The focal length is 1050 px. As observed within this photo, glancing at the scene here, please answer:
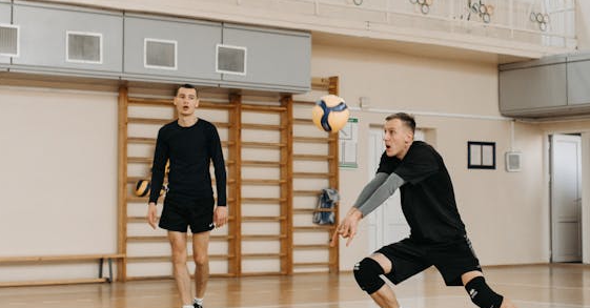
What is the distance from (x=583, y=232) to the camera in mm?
17117

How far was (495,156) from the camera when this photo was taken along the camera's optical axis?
652 inches

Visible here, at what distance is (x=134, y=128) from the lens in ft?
42.9

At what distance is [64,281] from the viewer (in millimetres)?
12496

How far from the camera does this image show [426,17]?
49.8ft

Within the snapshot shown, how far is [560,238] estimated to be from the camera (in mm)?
17368

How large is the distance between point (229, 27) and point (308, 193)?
2.74 meters

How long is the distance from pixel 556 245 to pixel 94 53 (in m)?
8.89

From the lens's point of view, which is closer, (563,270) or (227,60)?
(227,60)

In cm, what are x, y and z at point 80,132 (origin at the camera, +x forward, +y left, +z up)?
(1273, 257, 25)

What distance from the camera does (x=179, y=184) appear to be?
7.47m

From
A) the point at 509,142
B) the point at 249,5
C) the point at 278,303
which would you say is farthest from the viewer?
the point at 509,142

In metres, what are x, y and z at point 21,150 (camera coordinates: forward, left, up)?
(12.34, 3.16, 0.04)

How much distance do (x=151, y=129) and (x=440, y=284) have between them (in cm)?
402

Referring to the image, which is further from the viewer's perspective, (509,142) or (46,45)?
(509,142)

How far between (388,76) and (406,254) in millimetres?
9817

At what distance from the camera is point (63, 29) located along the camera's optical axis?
11.8 m

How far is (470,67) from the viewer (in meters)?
16.4

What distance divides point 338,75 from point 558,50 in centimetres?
361

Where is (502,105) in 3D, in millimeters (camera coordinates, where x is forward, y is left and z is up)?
(16584, -3291, 768)

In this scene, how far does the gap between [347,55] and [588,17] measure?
4.16 meters

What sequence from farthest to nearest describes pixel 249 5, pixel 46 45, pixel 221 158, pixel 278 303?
pixel 249 5
pixel 46 45
pixel 278 303
pixel 221 158

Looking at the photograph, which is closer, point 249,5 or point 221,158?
point 221,158
